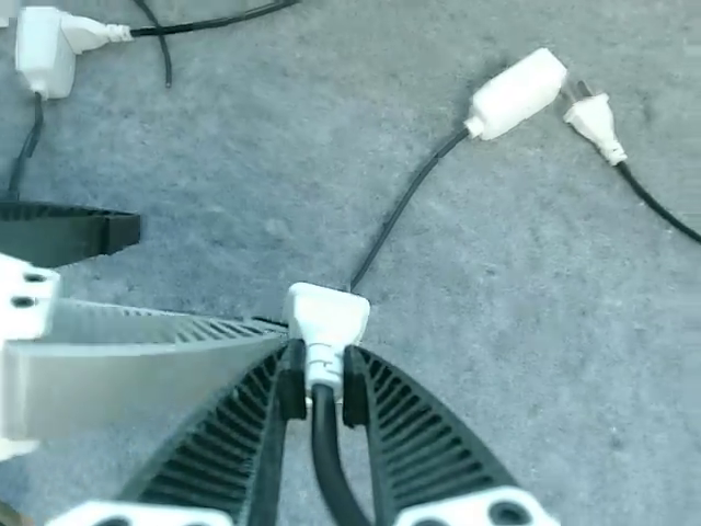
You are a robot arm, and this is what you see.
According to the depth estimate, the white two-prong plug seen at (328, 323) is 14.2 centimetres from the camera.
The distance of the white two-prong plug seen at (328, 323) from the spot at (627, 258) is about 19.8 centimetres.
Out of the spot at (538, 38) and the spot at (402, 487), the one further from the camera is the spot at (538, 38).
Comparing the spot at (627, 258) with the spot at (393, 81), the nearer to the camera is the spot at (627, 258).
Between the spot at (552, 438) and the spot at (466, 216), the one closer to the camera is the spot at (552, 438).
